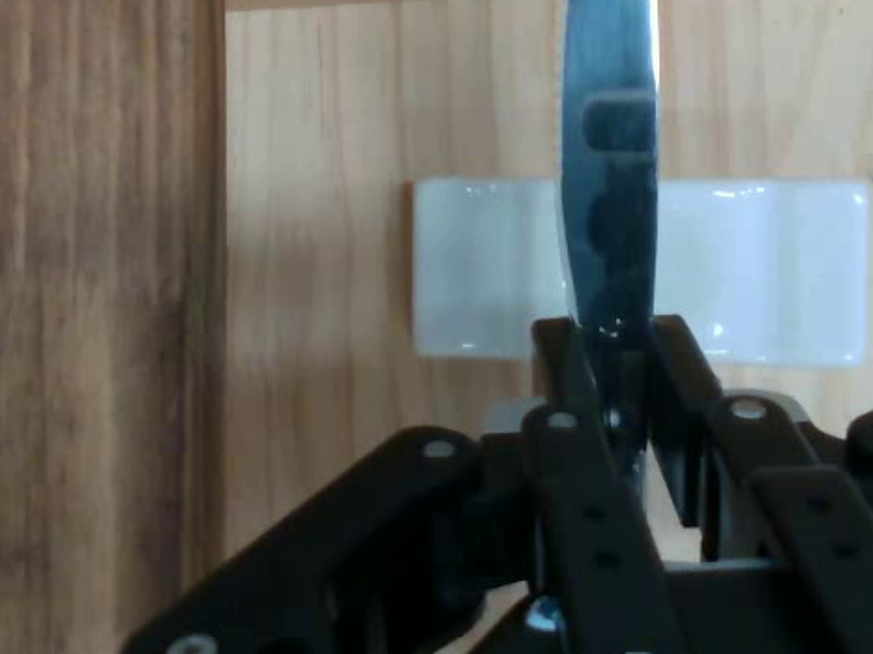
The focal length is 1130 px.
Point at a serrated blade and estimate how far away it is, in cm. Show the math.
Pixel: (609, 51)
Endpoints: (562, 93), (656, 93)
Apparent size = 656 − 562 = 94 px
Physical size ≈ 1.5 cm
Distance = focal length × physical size / apparent size = 1130 × 1.5 / 94 = 18.0 cm
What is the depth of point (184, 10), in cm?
18.5
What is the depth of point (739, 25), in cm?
28.0
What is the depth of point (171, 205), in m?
0.181
